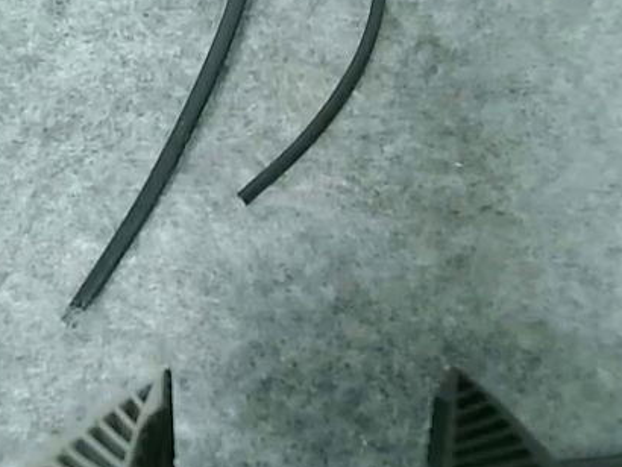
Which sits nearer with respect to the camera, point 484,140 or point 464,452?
point 464,452

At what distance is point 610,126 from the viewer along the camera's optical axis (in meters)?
0.165

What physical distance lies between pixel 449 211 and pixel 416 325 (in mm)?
27

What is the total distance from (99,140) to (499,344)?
10.3cm

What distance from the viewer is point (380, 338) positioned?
0.159 meters

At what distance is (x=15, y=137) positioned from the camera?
15.4 cm

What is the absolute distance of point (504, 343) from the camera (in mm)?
161

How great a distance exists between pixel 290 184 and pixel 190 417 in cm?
5.8

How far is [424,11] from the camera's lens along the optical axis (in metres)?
0.162

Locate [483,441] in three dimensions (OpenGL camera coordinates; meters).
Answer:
(0.025, -0.031, -0.104)

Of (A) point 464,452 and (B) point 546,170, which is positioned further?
(B) point 546,170

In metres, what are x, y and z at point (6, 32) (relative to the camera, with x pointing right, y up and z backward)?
(-0.070, 0.047, -0.155)

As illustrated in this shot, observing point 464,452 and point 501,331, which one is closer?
point 464,452

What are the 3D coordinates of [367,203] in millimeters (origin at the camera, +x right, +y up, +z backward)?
(13, 7, -160)

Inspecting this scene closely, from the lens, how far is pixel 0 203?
153 millimetres

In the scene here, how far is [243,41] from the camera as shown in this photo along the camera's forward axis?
159mm

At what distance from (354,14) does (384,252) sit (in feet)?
0.179

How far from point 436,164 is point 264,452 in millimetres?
76

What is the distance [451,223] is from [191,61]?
70 millimetres

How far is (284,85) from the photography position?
158 millimetres

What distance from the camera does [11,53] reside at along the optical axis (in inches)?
6.11
